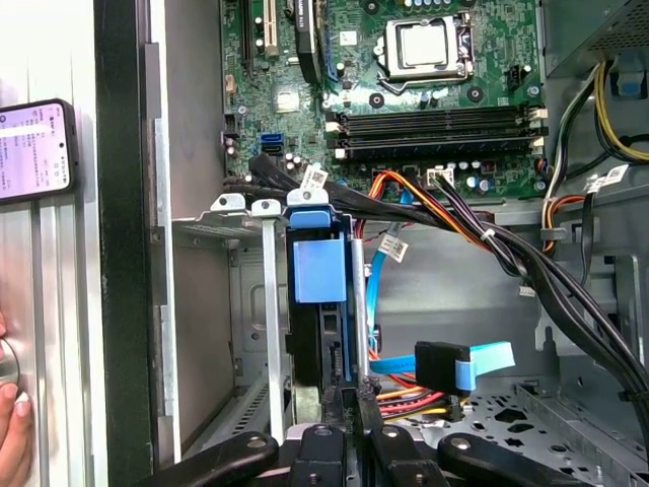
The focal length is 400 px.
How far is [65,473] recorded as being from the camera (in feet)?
1.106

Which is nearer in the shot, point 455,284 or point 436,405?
point 436,405

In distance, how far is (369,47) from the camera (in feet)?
1.022

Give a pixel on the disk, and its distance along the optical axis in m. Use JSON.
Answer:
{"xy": [322, 305], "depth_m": 0.173}

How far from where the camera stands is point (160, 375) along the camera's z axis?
0.160 metres

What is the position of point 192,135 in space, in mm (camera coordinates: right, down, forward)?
(-83, -72, 253)

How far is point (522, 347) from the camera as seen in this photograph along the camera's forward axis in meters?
0.315

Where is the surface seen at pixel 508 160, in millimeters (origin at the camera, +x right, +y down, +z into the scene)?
(140, -67, 302)

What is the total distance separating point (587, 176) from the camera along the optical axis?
30.4 centimetres

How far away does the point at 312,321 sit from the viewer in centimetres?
17.2

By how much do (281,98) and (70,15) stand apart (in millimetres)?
211

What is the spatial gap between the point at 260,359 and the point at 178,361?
0.118 meters

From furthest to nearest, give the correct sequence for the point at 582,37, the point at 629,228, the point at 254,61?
the point at 254,61, the point at 582,37, the point at 629,228

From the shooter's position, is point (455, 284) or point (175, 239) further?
point (455, 284)

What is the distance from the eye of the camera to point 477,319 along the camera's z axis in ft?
1.044

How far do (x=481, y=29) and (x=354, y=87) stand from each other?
0.107m

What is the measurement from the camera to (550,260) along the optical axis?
23.2cm

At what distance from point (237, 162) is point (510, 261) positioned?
0.207m
